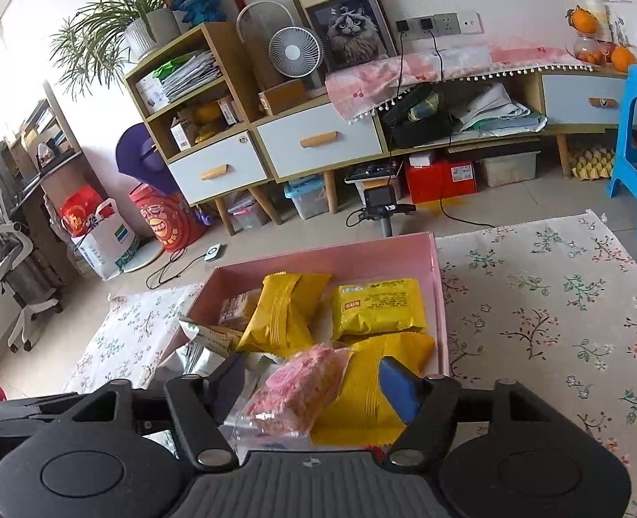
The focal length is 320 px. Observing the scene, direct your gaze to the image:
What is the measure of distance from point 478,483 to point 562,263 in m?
0.312

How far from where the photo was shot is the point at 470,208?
0.933 m

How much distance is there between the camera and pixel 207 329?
0.923 feet

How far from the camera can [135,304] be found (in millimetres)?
491

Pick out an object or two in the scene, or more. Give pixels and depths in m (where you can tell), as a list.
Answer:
- stand (382, 201): 0.888 m
- box (439, 289): 0.239 m
- pink bar (298, 391): 0.180 m
- yellow packet (373, 386)

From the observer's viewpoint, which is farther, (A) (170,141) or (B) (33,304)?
(B) (33,304)

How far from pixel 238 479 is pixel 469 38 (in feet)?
4.290

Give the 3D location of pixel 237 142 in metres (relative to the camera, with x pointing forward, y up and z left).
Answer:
(1.026, 0.392, 0.268)

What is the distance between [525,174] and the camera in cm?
93.0

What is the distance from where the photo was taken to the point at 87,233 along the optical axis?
1354mm

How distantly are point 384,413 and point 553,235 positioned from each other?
28.3 cm

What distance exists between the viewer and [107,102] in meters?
1.230

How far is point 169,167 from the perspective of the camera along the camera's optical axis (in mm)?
1121

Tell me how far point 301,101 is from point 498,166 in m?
0.670

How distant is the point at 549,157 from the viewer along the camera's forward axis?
965mm

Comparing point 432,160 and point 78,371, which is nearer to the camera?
point 78,371

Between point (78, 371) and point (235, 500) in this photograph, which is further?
point (78, 371)

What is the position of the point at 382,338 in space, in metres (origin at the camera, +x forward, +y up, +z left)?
(0.227, -0.056, -0.046)
